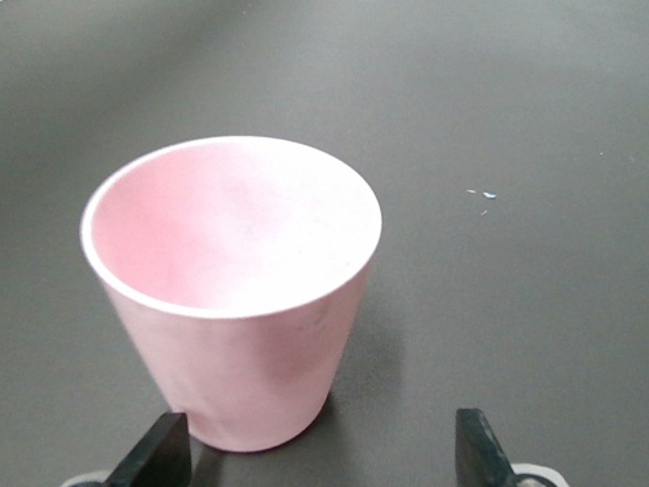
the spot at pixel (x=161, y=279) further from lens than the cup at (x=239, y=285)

no

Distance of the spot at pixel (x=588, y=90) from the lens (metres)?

0.425 m, roughly.

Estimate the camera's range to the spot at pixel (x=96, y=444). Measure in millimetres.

170 mm or so.

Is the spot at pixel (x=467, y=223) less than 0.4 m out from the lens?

yes

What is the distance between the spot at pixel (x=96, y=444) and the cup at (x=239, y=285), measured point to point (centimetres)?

approx 7.0 cm

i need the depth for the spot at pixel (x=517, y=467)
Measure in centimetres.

Maybe 11.5 cm.

